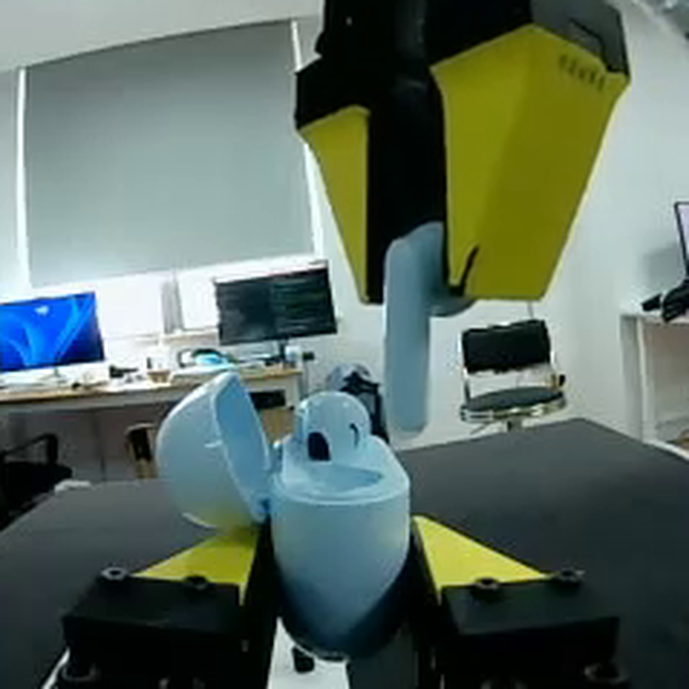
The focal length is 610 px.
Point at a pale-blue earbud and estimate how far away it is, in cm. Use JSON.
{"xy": [407, 327], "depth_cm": 9.2}
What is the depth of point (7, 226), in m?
2.753
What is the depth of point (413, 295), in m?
0.091
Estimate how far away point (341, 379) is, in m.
2.618
